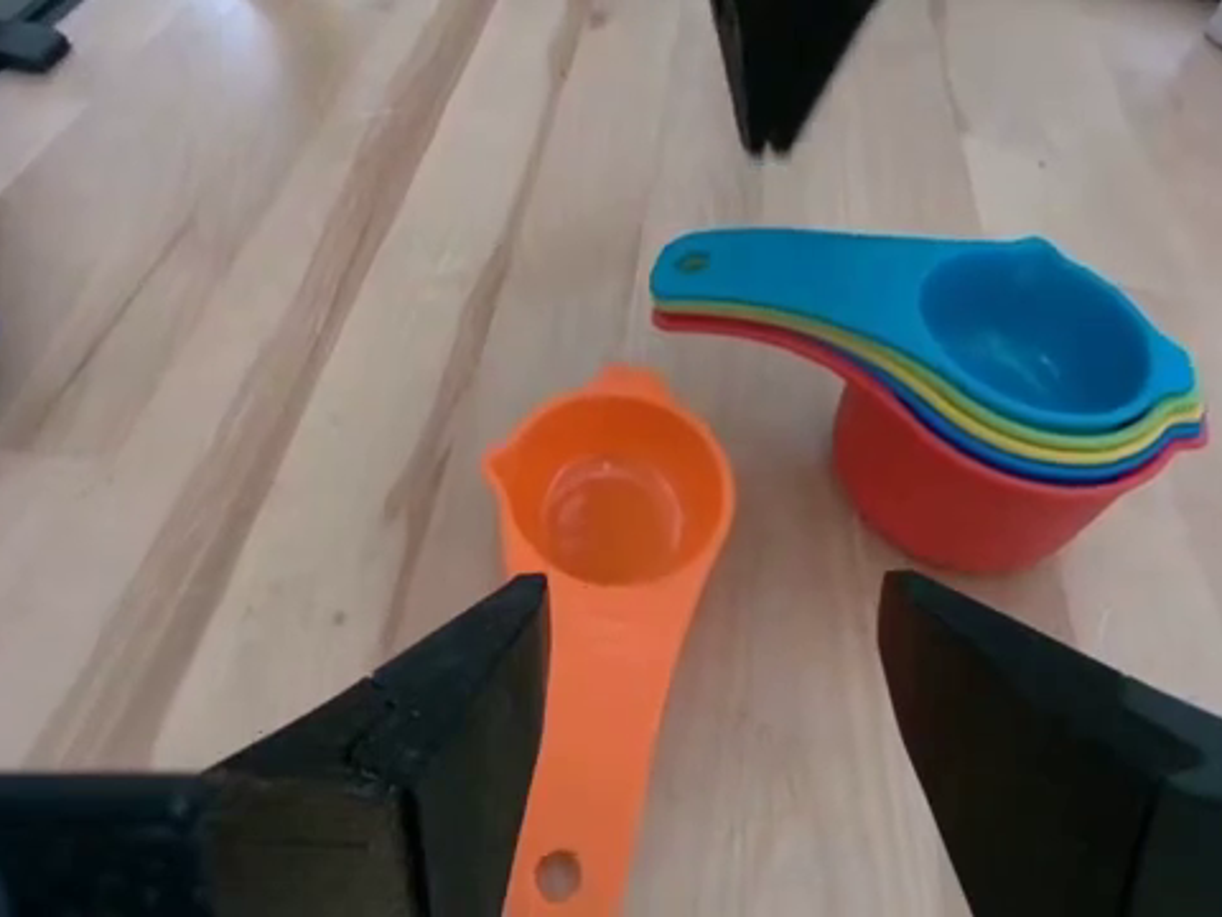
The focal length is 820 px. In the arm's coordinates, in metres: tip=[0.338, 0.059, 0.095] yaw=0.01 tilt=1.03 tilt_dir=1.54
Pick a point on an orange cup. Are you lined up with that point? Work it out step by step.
Orange cup: at (607, 520)
Going straight down, the gripper lands at: (653, 823)
Gap right in the image: about -0.012 m
Gap up in the image: about 0.079 m
Image right, in the arm's axes = (cos(yaw), sin(yaw)) = (cos(0.01), sin(0.01)) = (1.000, 0.010)
Image up, in the arm's axes = (-sin(yaw), cos(yaw)) = (-0.010, 1.000)
Move = gap right * image right + gap up * image up = -0.012 * (1.000, 0.010) + 0.079 * (-0.010, 1.000) = (-0.013, 0.079) m
New position = tip + move = (0.338, 0.059) + (-0.013, 0.079) = (0.325, 0.138) m
Length of the move = sqrt((-0.013)^2 + 0.079^2) = 0.080 m
Lined up (within 0.02 m)? 0.080 >= 0.02, so no
